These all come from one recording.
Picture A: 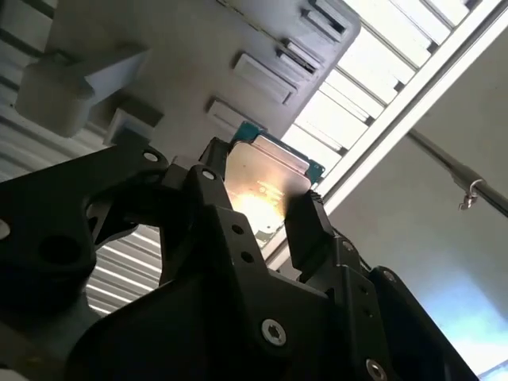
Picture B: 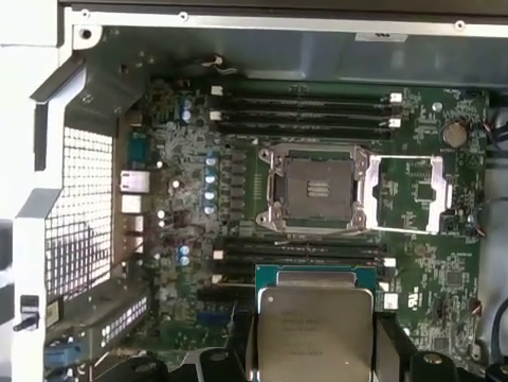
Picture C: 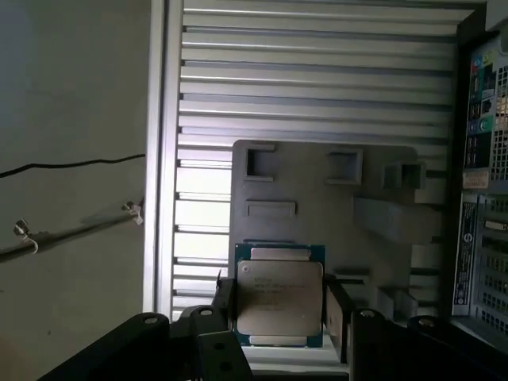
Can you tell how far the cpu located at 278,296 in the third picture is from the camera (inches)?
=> 6.2 inches
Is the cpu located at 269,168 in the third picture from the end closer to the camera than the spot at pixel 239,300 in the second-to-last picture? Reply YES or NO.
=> YES
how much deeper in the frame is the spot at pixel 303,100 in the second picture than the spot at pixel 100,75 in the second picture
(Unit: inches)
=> 4.1 inches
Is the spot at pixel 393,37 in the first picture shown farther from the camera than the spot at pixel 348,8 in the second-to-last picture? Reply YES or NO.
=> YES
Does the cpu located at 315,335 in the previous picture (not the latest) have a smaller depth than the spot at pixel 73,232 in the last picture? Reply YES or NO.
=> YES
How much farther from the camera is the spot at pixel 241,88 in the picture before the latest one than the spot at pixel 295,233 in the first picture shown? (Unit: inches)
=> 8.6 inches
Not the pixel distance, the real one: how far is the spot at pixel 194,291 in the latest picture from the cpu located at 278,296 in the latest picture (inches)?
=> 9.9 inches
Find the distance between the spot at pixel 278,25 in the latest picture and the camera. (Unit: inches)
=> 14.5 inches
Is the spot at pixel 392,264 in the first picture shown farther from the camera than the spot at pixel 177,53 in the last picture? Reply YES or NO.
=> YES
